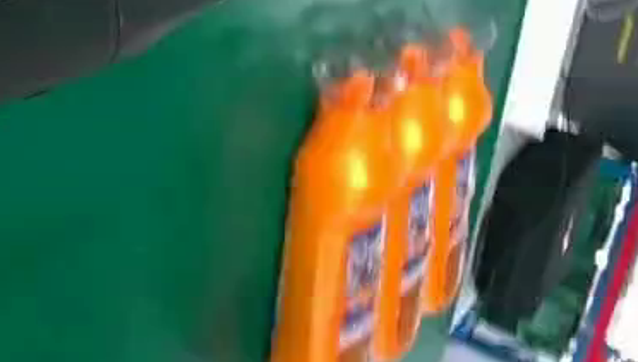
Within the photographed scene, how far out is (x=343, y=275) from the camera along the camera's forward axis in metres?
0.513

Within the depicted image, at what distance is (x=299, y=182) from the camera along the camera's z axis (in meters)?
0.510

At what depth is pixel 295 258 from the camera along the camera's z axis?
1.723 feet

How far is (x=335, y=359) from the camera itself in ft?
1.796

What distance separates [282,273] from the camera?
1.808 ft

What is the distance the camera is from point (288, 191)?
0.529 metres
